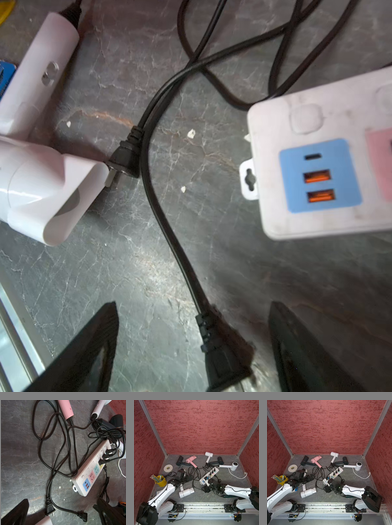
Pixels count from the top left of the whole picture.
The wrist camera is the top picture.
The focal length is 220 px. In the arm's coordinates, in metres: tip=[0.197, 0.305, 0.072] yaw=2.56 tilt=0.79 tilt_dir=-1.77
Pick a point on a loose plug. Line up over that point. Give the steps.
Loose plug: at (223, 359)
Going straight down, the gripper lands at: (225, 295)
Offset right in the image ≈ 0.001 m
Offset up in the image ≈ -0.031 m
Image right, in the arm's axes = (cos(yaw), sin(yaw)) = (cos(2.56), sin(2.56)) = (-0.836, 0.549)
Image up, in the arm's axes = (-sin(yaw), cos(yaw)) = (-0.549, -0.836)
Move = offset right × image right + offset up × image up = 0.001 × (-0.836, 0.549) + (-0.031) × (-0.549, -0.836) = (0.016, 0.026) m
Goal = tip + move = (0.197, 0.305) + (0.016, 0.026) = (0.213, 0.331) m
Distance to move = √(0.016² + 0.026²) = 0.031 m
Already lined up (within 0.02 m)? 0.031 ≥ 0.02, so no
